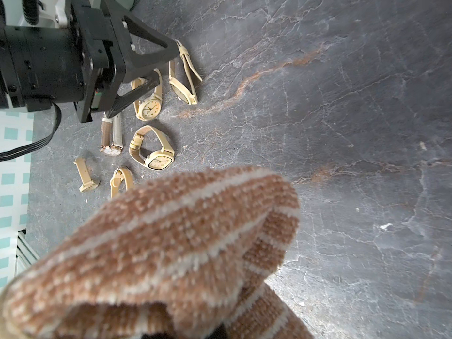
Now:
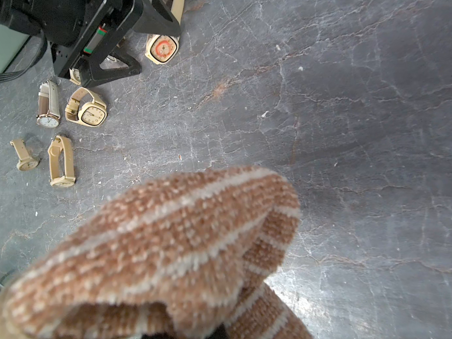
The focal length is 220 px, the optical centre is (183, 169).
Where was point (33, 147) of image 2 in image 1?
[93, 167]
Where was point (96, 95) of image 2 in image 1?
[162, 136]
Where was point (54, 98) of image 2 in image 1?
[118, 128]
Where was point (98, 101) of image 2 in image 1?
[166, 148]
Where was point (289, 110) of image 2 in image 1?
[425, 234]
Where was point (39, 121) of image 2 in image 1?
[103, 150]
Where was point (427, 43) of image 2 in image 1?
out of view
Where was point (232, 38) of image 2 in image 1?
[349, 115]
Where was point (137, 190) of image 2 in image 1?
moved
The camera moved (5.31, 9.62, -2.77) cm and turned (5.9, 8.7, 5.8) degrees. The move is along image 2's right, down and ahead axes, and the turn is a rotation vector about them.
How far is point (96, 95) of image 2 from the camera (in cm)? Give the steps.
Match in image 1: (162, 136)
Lens distortion: small, but non-square pixels can throw off triangulation
Depth by eye ~ 31.5 cm
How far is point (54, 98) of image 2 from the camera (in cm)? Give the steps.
Match in image 1: (118, 128)
Lens distortion: small, but non-square pixels can throw off triangulation
Depth by eye ~ 36.6 cm
